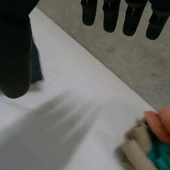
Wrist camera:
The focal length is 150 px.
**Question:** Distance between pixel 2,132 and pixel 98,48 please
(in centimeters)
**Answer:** 56.5 cm

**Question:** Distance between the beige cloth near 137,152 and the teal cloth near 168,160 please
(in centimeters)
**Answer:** 5.1 cm

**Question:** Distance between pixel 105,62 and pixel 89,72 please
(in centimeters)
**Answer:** 19.9 cm

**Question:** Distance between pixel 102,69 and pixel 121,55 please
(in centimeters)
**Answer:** 10.4 cm

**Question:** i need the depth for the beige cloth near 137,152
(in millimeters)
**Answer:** 240 mm

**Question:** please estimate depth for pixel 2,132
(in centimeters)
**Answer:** 18.6 cm

